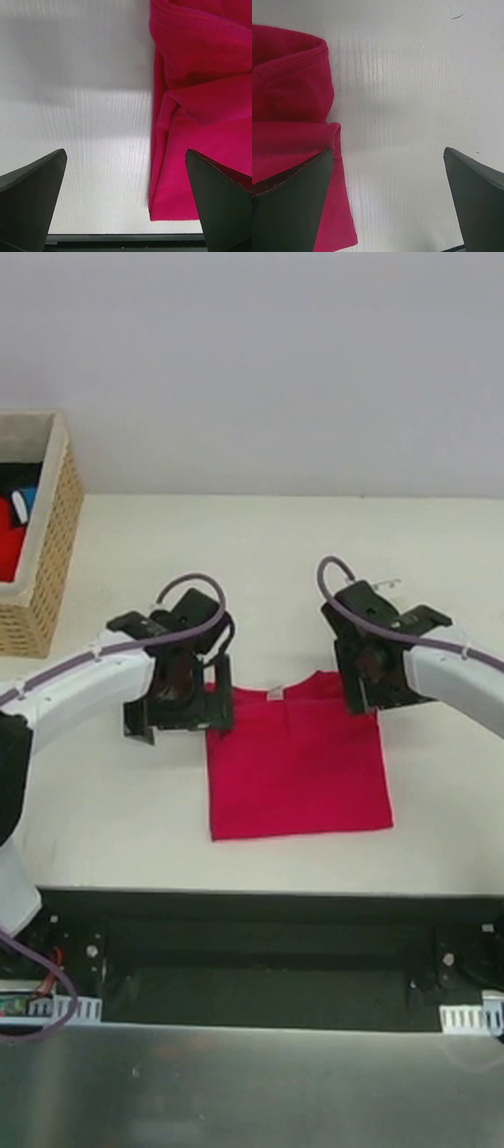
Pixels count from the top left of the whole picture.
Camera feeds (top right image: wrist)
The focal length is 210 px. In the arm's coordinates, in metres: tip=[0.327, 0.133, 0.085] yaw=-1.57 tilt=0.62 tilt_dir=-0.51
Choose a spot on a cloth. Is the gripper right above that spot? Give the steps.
Cloth: at (273, 105)
Going straight down, the gripper lands at: (368, 120)
Offset right in the image ≈ -0.081 m
Offset up in the image ≈ 0.028 m
Image right, in the arm's axes = (cos(yaw), sin(yaw)) = (cos(-1.57), sin(-1.57)) = (0.001, -1.000)
Image up, in the arm's axes = (-sin(yaw), cos(yaw)) = (1.000, 0.001)
Move = offset right · image right + offset up · image up = -0.081 · (0.001, -1.000) + 0.028 · (1.000, 0.001) = (0.028, 0.081) m
Target = tip + move = (0.327, 0.133) + (0.028, 0.081) = (0.355, 0.214) m
Distance to move = √(0.028² + 0.081²) = 0.086 m
Lined up (within 0.02 m)? 0.086 ≥ 0.02, so no
